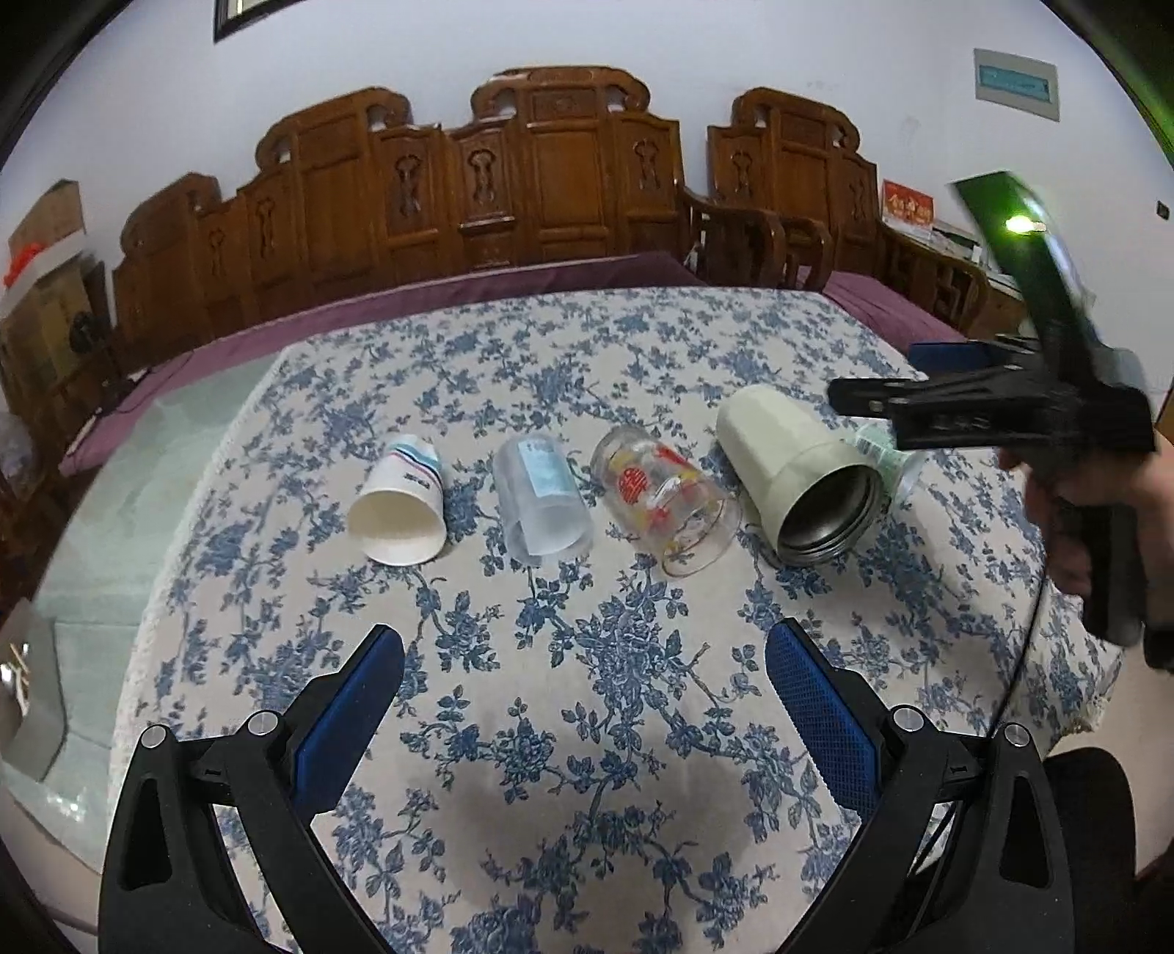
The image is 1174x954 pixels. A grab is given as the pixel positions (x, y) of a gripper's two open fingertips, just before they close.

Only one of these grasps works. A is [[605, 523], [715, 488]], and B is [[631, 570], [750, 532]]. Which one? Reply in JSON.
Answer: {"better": "A", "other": "slips"}

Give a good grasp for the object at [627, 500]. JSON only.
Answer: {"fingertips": [[617, 520], [724, 505]]}

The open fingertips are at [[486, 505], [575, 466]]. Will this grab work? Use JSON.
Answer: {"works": true}

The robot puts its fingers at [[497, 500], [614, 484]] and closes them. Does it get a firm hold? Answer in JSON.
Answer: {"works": false, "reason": "blocked"}

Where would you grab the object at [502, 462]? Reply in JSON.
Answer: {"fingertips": [[484, 509], [586, 486]]}

